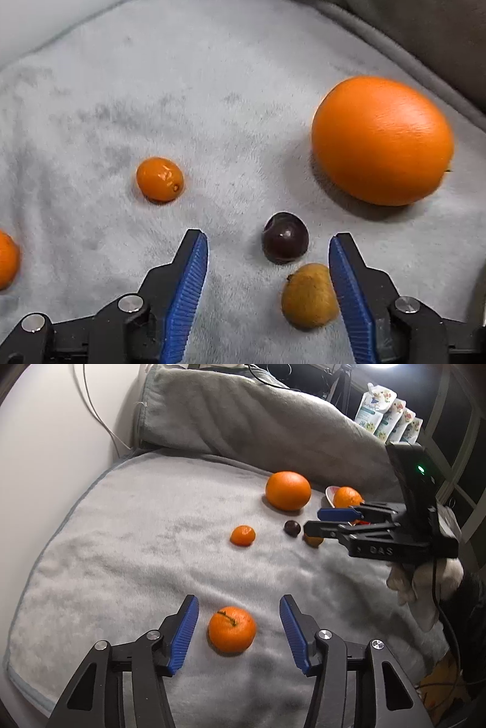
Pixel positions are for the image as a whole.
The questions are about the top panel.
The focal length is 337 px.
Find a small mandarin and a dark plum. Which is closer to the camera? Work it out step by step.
Small mandarin: at (159, 179), depth ≈ 17.5 cm
Dark plum: at (286, 236), depth ≈ 15.2 cm
Compare the depths: 15.2 < 17.5
Answer: dark plum
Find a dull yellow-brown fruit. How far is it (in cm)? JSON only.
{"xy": [309, 295], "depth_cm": 13.0}
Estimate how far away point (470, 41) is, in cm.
19.3
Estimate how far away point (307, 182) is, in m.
0.188
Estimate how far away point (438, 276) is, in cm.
15.0
